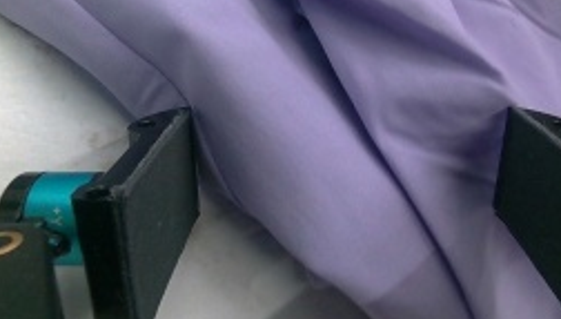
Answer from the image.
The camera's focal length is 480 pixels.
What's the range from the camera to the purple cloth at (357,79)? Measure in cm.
about 10.1 cm
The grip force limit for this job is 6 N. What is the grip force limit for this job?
6 N
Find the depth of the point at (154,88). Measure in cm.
about 9.5 cm
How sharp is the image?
Slightly soft and low resolution
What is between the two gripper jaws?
A piece of wrinkled fabric is between the jaws.
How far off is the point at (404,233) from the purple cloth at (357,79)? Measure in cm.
about 3.3 cm
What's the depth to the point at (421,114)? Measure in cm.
about 10.1 cm
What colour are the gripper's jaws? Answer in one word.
Black
